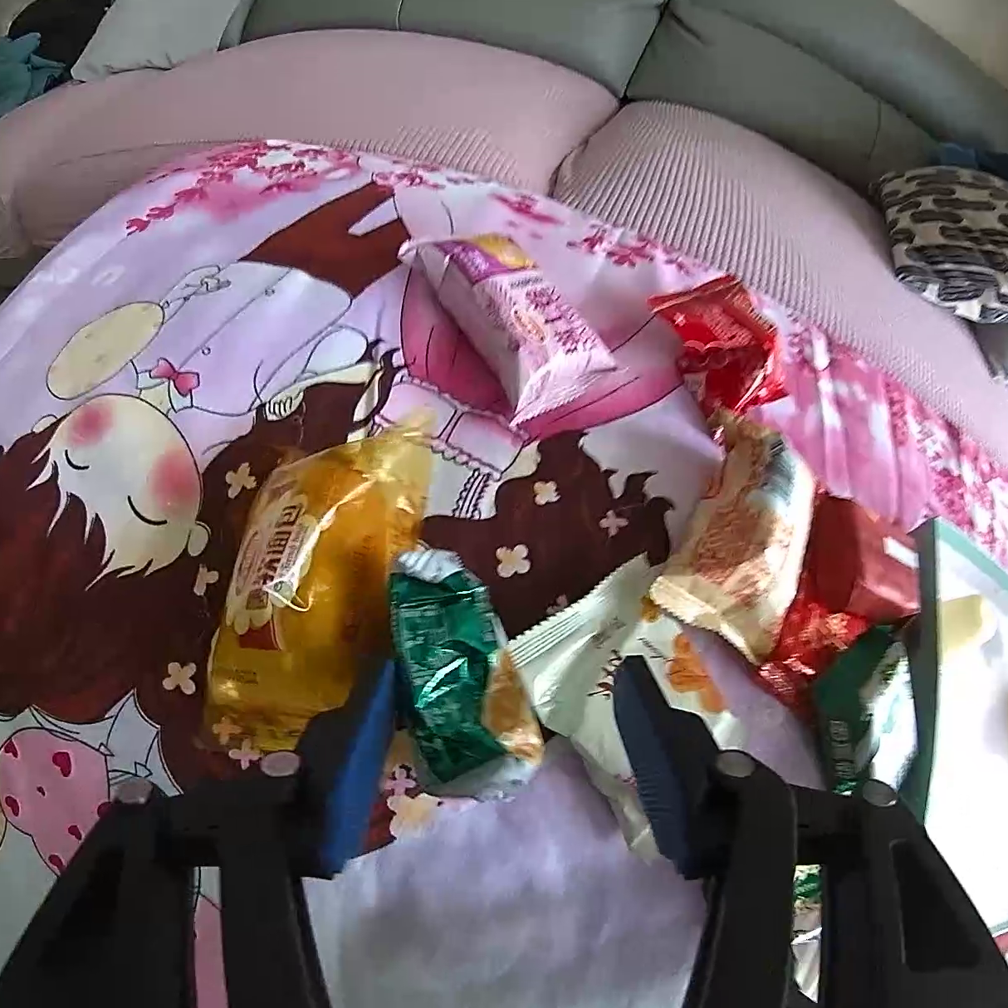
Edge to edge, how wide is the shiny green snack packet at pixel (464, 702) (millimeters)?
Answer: 26mm
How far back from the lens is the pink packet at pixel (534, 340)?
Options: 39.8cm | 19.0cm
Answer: 19.0cm
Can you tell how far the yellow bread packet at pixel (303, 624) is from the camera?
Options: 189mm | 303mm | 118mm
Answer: 118mm
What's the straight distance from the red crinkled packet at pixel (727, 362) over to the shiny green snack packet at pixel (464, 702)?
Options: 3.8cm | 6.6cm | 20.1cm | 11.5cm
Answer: 20.1cm
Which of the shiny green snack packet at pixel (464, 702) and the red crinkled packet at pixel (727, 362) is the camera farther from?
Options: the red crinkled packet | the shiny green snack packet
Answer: the red crinkled packet
